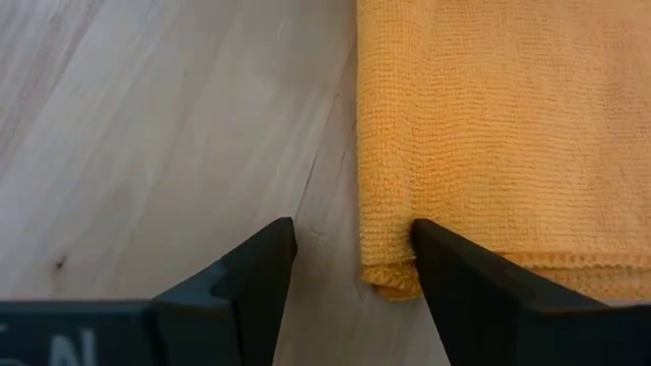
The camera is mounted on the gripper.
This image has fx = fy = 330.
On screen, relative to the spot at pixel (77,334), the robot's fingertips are higher.
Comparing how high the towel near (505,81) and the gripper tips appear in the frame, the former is higher.
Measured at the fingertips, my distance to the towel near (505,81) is 0.077 m.
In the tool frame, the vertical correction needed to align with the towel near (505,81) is 0.048 m up.
